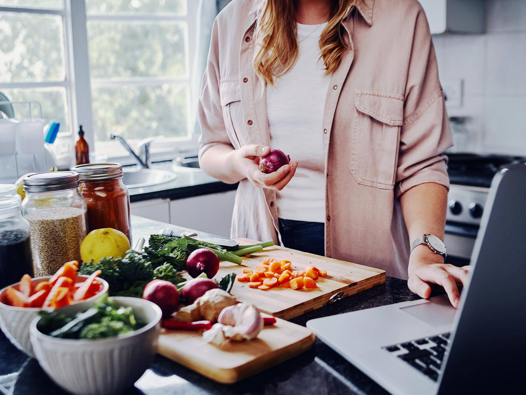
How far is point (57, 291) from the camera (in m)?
0.77
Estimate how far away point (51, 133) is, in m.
1.93
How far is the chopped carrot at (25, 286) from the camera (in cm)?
77.4
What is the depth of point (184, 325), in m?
0.80
